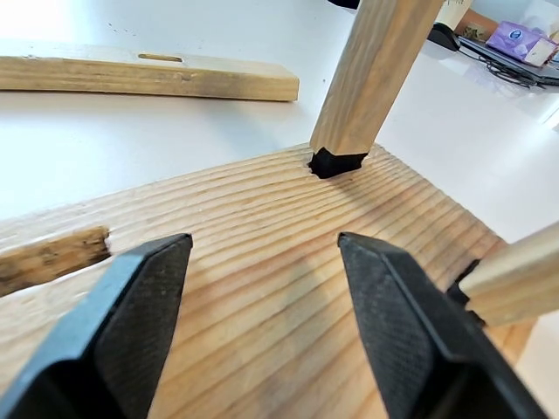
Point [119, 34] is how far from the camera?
That's 0.261 m.

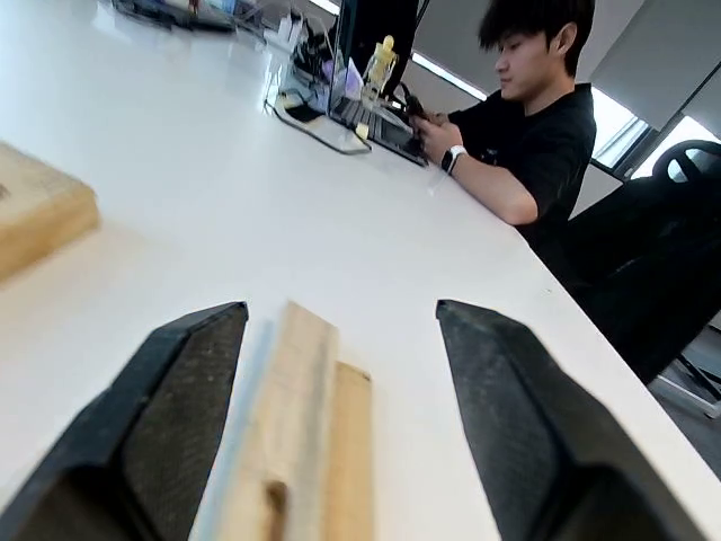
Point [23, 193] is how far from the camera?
That's 0.157 m.

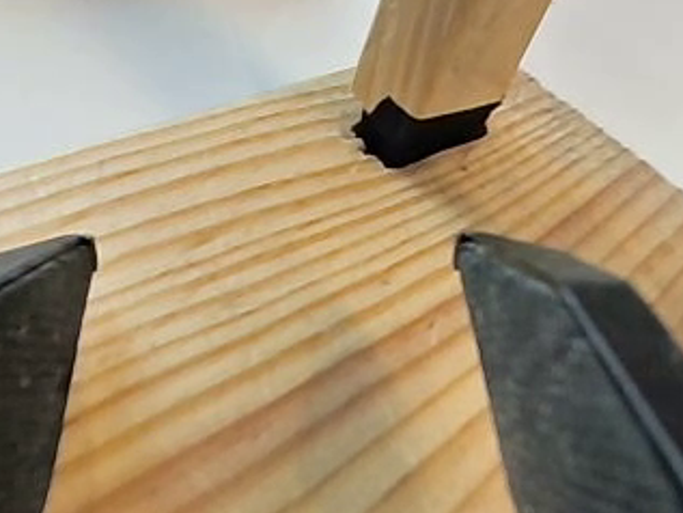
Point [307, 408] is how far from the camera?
That's 0.111 m.

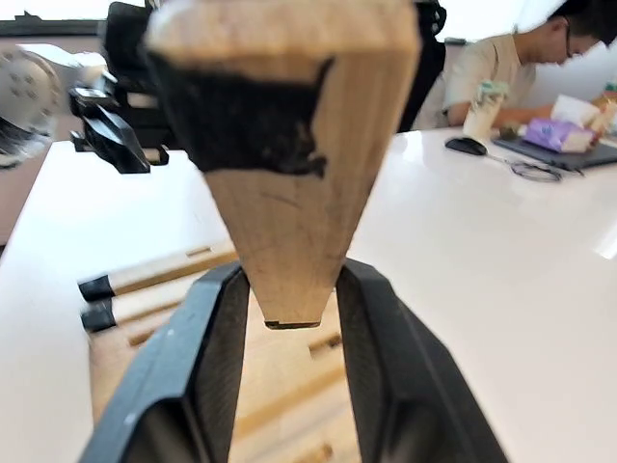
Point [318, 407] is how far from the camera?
That's 0.220 m.

